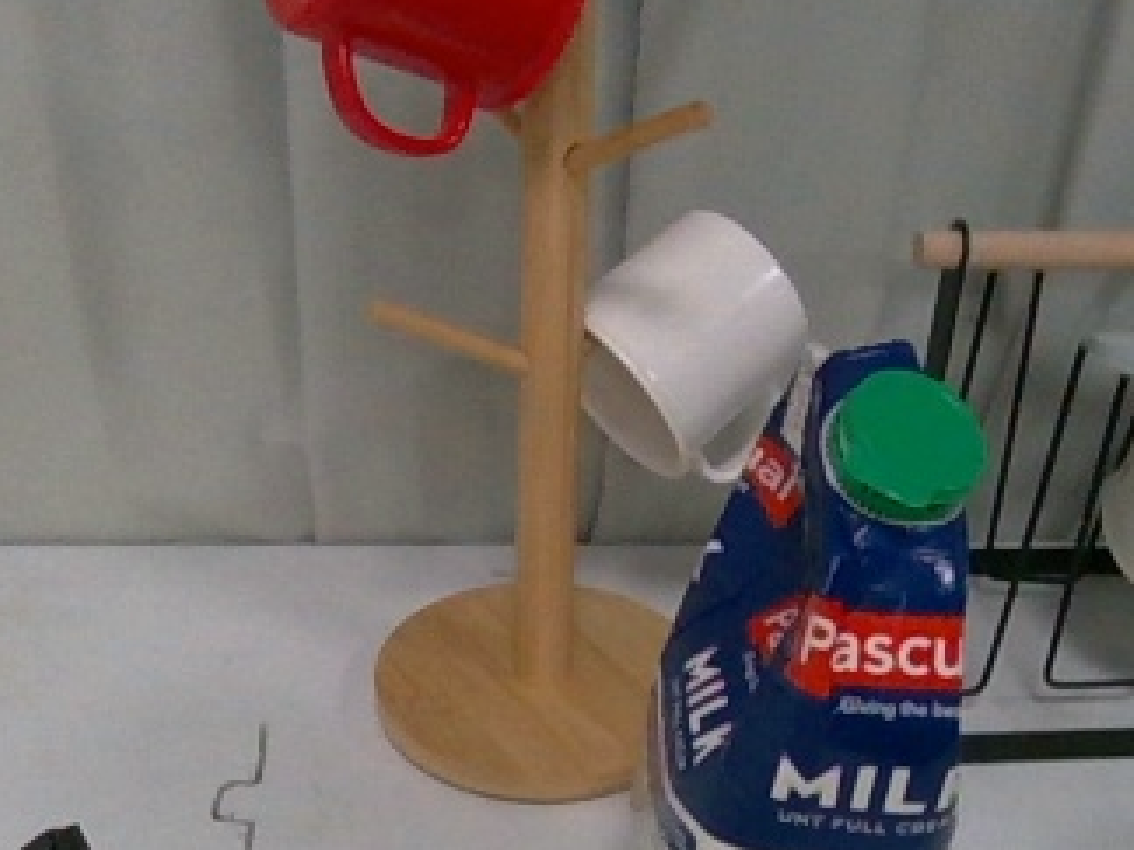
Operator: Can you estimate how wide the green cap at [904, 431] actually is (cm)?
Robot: Probably around 3.1 centimeters.
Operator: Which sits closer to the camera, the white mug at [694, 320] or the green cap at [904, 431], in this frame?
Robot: Going with the green cap.
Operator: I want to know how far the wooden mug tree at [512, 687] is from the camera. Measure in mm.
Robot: That's 517 millimeters.
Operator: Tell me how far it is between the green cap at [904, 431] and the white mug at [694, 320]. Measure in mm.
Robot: approx 187 millimeters
